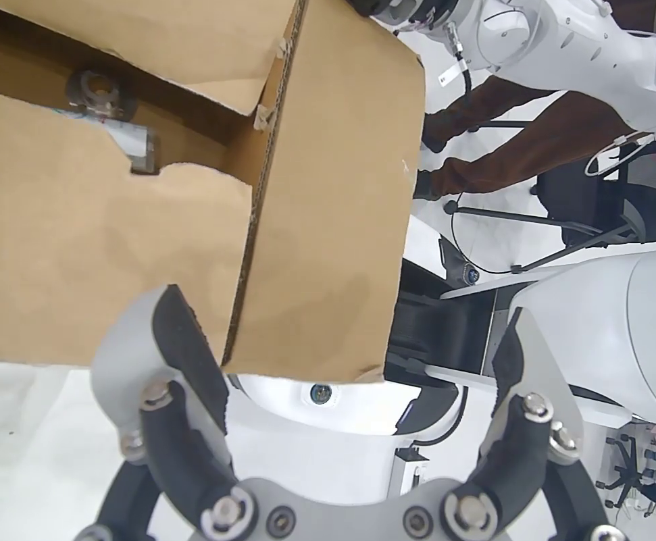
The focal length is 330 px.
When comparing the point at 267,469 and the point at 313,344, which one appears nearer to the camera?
the point at 313,344

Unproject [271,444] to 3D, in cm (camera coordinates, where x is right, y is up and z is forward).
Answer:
(-18.3, -55.4, 100.3)

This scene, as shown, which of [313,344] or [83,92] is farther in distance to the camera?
[83,92]

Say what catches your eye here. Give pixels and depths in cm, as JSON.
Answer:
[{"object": "box", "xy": [332, 206], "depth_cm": 23.8}]

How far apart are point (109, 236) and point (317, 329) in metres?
0.134

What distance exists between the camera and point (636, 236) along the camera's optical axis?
3.575 ft

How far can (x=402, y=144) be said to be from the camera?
272 mm

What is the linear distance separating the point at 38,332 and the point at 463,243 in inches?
59.42

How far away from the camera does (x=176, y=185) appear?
0.607 ft

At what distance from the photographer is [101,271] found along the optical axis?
169 mm

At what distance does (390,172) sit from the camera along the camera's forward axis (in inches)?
10.41

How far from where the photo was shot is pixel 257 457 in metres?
0.981

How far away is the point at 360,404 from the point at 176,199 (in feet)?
2.185

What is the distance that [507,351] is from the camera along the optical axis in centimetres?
10.3

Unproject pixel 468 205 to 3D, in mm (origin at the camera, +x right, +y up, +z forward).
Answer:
(641, 297, 1449)

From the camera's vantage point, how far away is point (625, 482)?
6.835 ft

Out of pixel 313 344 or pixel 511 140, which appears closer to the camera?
pixel 313 344

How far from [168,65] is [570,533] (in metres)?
0.308
